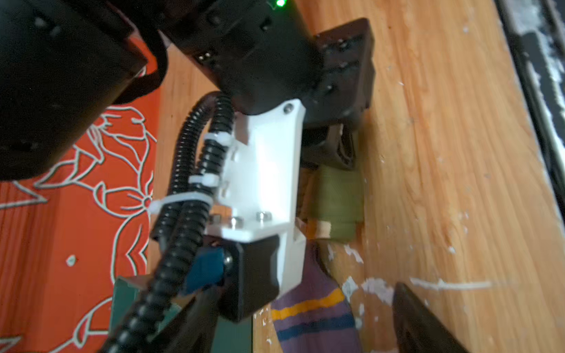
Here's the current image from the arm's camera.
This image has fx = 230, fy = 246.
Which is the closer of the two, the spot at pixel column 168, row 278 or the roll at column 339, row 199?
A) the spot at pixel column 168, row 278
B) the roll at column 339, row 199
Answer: A
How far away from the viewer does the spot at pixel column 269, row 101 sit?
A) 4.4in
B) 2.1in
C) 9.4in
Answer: A
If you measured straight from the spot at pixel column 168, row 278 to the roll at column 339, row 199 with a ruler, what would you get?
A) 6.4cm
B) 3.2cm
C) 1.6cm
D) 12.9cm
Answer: D
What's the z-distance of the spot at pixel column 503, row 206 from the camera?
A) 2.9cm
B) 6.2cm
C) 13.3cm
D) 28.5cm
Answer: C
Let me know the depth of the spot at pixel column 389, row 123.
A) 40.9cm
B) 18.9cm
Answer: B
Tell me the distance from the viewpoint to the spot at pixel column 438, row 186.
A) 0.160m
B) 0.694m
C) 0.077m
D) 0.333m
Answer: A
